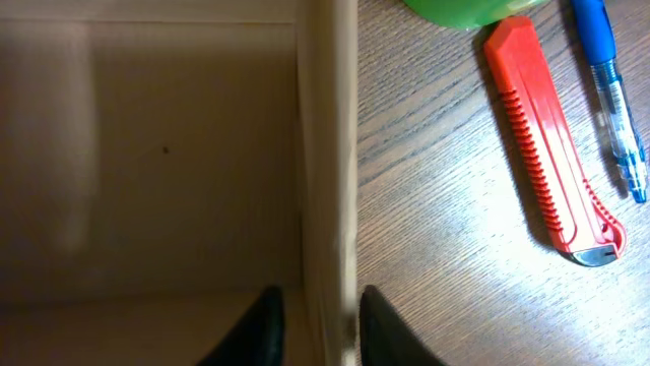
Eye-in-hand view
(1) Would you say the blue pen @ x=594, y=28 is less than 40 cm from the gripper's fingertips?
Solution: yes
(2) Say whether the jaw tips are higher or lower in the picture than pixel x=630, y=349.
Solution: higher
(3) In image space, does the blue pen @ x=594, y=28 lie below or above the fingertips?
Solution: above
